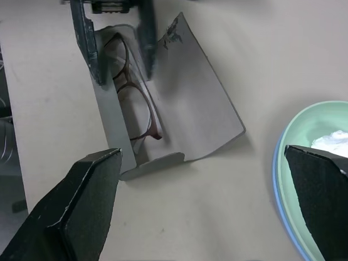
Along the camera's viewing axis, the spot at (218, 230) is 21.7 centimetres out.
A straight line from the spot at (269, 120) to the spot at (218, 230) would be 13.4 centimetres long.
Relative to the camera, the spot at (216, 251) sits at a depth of 21.0 centimetres.
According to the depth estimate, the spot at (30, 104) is 23.2 centimetres from the camera.
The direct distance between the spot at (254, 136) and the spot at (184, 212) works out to 11.0 centimetres.
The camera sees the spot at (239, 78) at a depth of 29.5 centimetres.
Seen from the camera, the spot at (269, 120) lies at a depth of 27.6 centimetres.
